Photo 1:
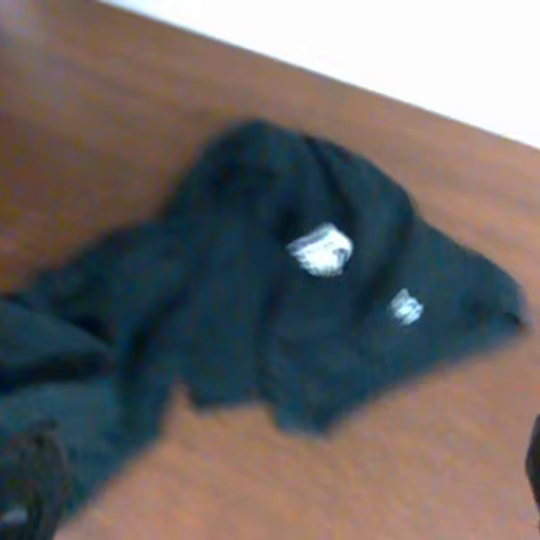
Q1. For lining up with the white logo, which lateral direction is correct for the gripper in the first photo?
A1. right

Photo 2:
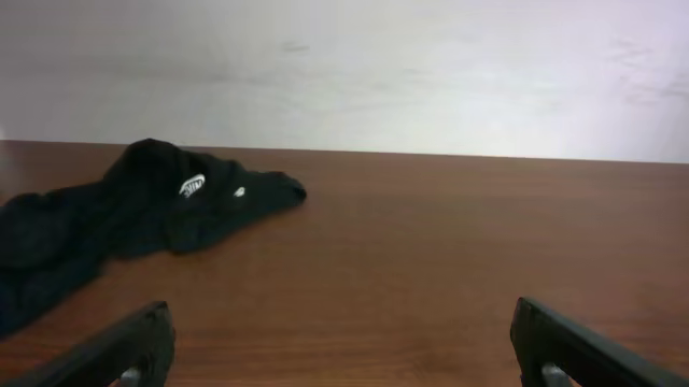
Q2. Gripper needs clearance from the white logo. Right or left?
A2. right

